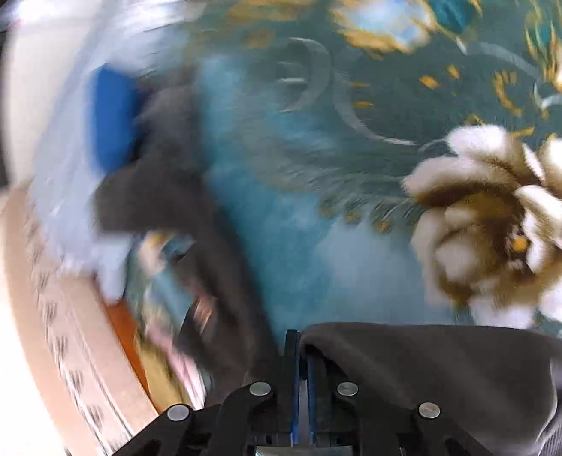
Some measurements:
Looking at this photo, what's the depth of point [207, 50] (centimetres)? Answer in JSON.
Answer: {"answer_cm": 29.0}
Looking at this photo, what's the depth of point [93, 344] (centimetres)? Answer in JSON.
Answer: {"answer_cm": 77.9}
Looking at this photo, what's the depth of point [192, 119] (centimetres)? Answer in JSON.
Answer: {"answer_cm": 29.3}
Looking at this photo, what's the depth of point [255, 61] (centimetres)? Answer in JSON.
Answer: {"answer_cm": 23.8}
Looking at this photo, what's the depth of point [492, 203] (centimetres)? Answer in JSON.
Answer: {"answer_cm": 12.5}
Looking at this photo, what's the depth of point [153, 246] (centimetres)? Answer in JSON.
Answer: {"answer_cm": 44.4}
